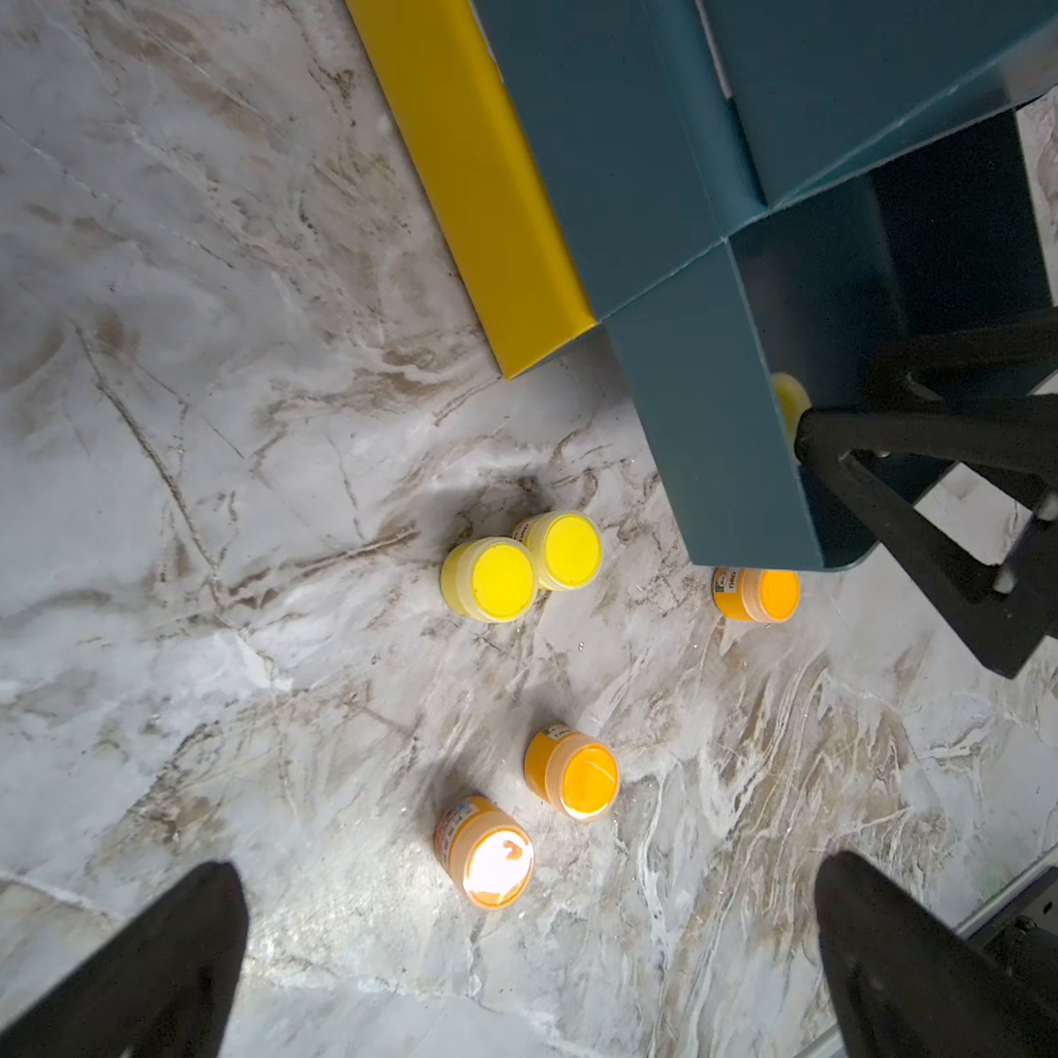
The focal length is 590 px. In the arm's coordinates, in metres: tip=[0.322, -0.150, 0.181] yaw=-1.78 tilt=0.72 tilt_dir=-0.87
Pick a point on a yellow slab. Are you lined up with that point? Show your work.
Yellow slab: pixel (423, 38)
Going straight down, the gripper lands at: (334, 714)
Offset right in the image ≈ 0.016 m
Offset up in the image ≈ 0.236 m
Image right, in the arm's axes = (cos(yaw), sin(yaw)) = (cos(-1.78), sin(-1.78)) = (-0.208, -0.978)
Image up, in the arm's axes = (-sin(yaw), cos(yaw)) = (0.978, -0.208)
Move = offset right * image right + offset up * image up = 0.016 * (-0.208, -0.978) + 0.236 * (0.978, -0.208) = (0.227, -0.065) m
Goal = tip + move = (0.322, -0.150) + (0.227, -0.065) = (0.549, -0.215) m
Length of the move = sqrt(0.227^2 + (-0.065)^2) = 0.236 m
Lined up (within 0.02 m)? 0.236 >= 0.02, so no
